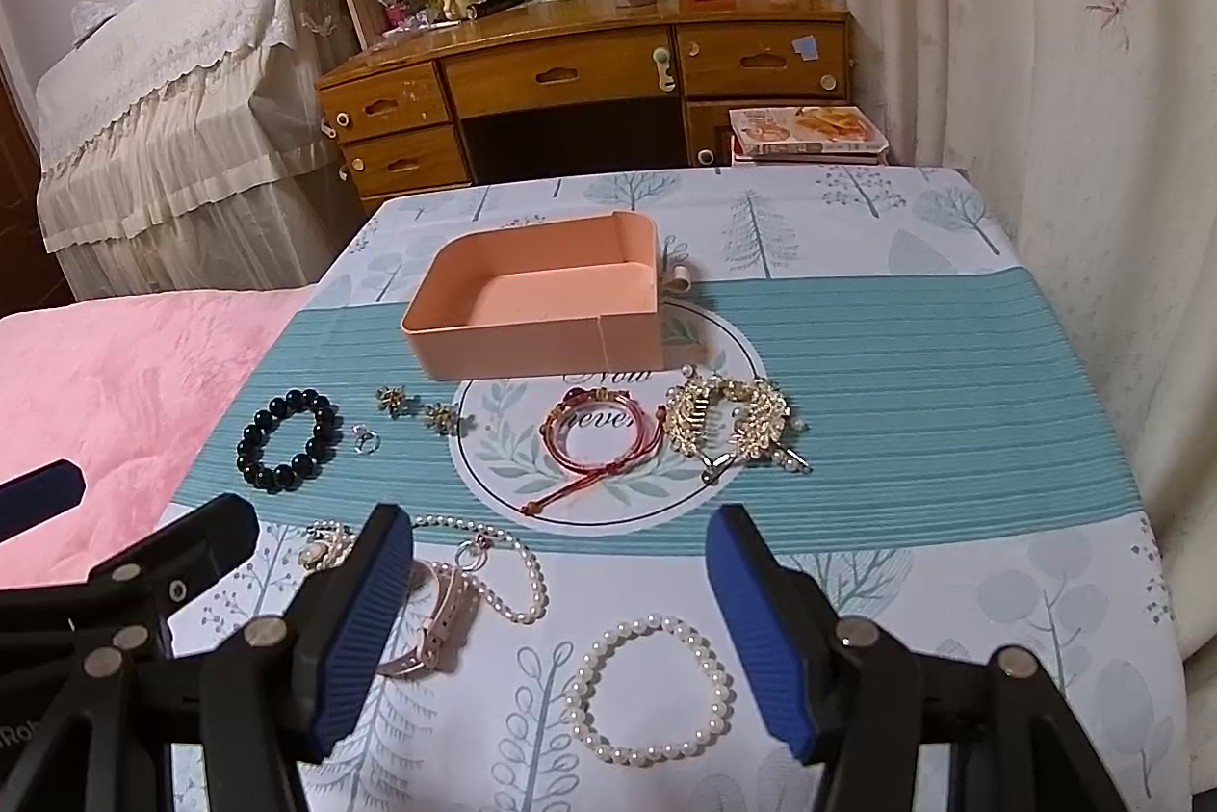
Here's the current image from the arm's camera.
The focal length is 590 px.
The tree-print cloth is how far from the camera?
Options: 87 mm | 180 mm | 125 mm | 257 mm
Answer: 257 mm
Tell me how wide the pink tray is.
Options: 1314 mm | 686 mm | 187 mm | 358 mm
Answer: 187 mm
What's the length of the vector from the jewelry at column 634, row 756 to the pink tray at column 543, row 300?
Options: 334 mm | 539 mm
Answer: 334 mm
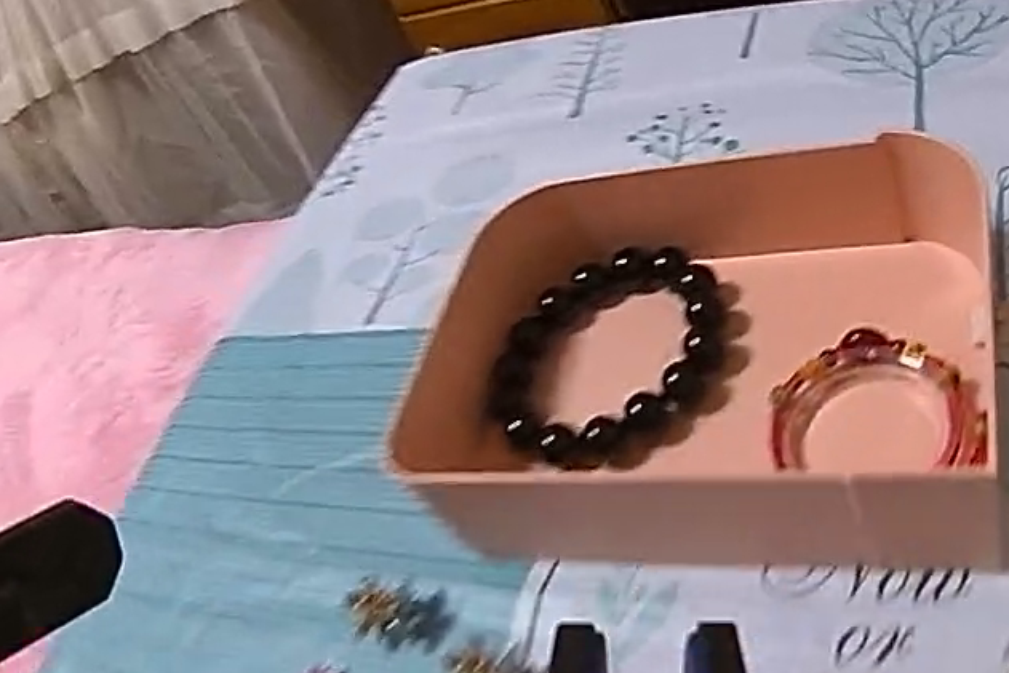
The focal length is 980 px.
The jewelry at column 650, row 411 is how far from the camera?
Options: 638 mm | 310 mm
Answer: 310 mm
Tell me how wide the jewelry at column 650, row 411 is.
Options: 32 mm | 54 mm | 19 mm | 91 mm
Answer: 91 mm
